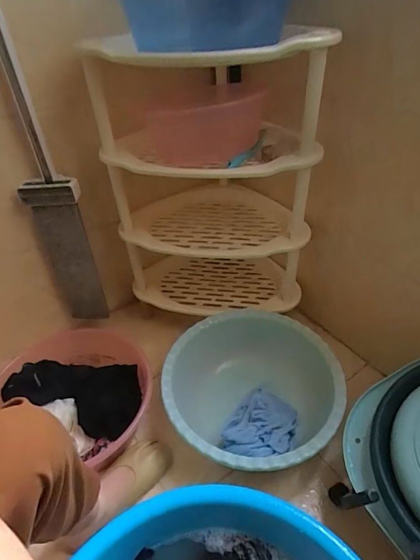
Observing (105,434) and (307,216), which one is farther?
(307,216)

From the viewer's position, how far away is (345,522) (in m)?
0.655

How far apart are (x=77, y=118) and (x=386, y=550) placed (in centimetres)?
96.5

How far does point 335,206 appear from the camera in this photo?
832 millimetres

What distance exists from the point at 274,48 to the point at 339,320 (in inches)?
25.22

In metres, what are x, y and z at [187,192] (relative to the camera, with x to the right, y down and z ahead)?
(-0.062, -0.244, 0.996)

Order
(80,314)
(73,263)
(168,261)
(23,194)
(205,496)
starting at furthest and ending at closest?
(168,261) → (80,314) → (73,263) → (23,194) → (205,496)

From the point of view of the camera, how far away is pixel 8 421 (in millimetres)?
333

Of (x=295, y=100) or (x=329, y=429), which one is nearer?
(x=329, y=429)

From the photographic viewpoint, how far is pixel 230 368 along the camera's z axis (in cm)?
87.7

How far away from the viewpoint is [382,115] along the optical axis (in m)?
0.684

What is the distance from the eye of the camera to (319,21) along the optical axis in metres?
0.730

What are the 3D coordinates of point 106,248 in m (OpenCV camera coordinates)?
(-0.279, -0.085, 0.959)

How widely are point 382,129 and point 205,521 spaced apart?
771 millimetres

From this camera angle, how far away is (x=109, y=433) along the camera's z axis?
2.353 ft

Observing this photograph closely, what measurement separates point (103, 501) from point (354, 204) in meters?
0.772

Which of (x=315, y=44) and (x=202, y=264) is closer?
(x=315, y=44)

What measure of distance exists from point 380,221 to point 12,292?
34.64 inches

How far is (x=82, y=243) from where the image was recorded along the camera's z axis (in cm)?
86.1

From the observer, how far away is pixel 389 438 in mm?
572

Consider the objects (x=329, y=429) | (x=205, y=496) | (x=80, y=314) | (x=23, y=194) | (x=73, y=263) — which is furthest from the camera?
(x=80, y=314)

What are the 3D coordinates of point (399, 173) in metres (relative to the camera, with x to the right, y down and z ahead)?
(0.369, -0.208, 0.695)

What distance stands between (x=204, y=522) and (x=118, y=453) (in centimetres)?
24.9
